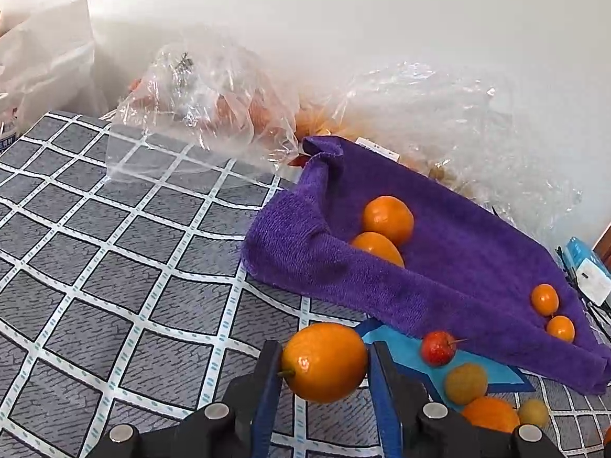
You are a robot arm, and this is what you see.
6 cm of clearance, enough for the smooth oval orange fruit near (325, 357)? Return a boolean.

true

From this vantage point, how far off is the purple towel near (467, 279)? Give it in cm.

Approximately 28.0 cm.

